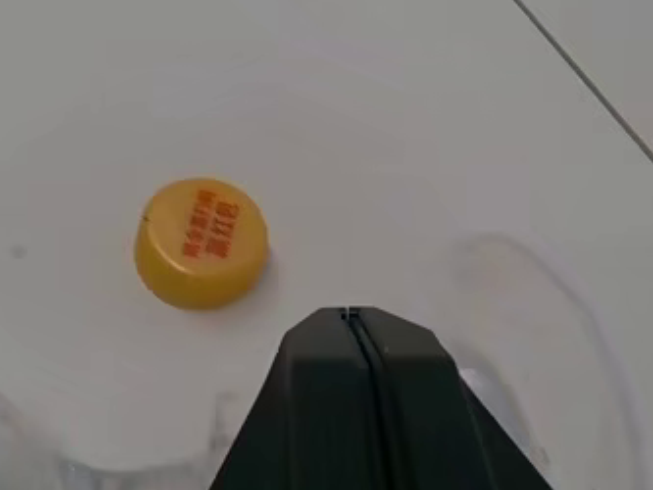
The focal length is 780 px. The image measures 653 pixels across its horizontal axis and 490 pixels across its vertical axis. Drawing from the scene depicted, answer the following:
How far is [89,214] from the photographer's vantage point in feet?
0.59

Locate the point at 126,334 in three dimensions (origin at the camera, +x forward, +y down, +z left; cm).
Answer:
(16.8, 2.0, 4.4)

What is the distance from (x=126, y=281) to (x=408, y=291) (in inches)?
2.77

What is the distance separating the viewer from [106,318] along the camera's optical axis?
168 millimetres

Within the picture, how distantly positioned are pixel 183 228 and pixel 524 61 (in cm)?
14.3

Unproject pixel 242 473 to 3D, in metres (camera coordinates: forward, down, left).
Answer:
(0.071, 0.021, 0.008)

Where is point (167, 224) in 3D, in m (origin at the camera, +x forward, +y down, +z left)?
(0.171, -0.005, 0.036)

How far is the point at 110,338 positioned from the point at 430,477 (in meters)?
0.12

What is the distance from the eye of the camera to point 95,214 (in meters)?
0.18

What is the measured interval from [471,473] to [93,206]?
0.14 meters

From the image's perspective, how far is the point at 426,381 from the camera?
0.07m

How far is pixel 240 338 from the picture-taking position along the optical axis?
0.18 metres

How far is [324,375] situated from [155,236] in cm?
10.2

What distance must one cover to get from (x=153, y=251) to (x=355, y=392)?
0.10 m

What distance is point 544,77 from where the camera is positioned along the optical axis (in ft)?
0.85

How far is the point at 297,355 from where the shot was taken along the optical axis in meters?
0.08

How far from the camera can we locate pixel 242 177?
200 mm

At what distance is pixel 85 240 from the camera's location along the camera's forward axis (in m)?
0.18
